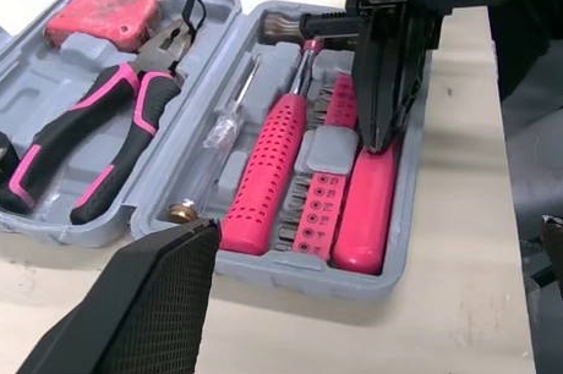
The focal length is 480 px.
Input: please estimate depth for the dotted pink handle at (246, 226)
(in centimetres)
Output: 21.0 cm
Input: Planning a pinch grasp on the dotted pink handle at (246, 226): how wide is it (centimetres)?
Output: 2.0 cm
